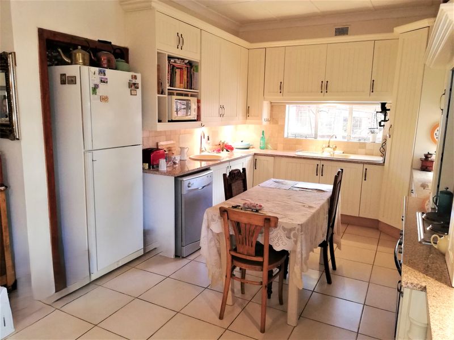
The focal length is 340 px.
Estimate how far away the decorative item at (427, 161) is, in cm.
392.3
